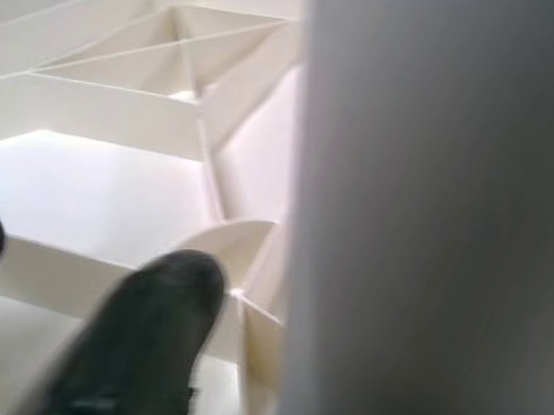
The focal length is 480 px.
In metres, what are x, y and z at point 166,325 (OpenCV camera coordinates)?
(-0.017, 0.018, 0.074)

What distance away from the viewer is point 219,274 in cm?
9.5

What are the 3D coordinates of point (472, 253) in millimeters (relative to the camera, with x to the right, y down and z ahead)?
(30, 7, 70)

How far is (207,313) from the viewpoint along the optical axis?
0.276 feet

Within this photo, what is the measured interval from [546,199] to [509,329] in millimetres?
20

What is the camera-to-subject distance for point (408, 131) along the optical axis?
0.09m

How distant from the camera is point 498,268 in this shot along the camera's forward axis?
0.07 metres

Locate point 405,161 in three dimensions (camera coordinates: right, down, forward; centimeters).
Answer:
(2.4, -0.9, 8.7)

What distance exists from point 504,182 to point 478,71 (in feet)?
0.06

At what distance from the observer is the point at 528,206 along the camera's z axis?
0.07 metres

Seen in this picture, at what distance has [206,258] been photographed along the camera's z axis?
97mm

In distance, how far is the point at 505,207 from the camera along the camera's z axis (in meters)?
0.07

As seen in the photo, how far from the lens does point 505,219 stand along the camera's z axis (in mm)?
67

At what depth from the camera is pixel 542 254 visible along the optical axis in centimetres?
6.5
